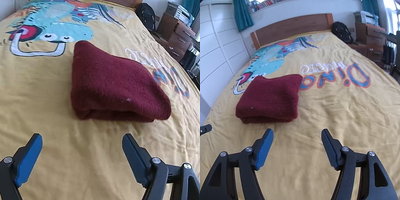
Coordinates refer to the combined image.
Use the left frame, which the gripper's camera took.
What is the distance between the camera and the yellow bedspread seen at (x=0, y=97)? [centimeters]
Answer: The yellow bedspread seen at (x=0, y=97) has a depth from the camera of 23.9 cm.
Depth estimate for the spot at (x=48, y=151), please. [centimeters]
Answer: The depth of the spot at (x=48, y=151) is 21.1 cm.
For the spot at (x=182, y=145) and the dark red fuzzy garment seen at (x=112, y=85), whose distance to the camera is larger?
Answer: Measured from the camera, the farther of the spot at (x=182, y=145) and the dark red fuzzy garment seen at (x=112, y=85) is the spot at (x=182, y=145).
